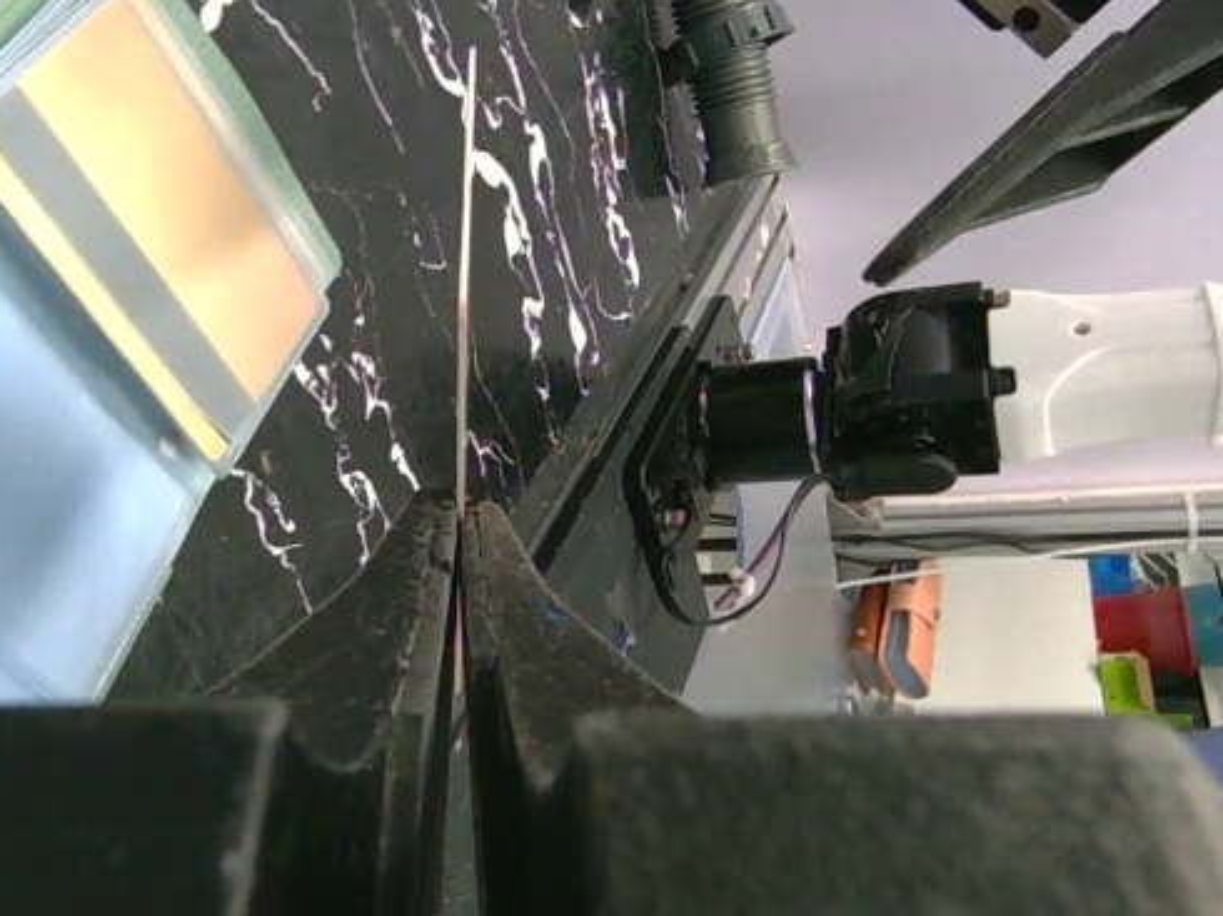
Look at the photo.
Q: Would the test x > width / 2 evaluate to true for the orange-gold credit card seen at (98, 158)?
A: no
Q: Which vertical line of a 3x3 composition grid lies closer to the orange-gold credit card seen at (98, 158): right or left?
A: left
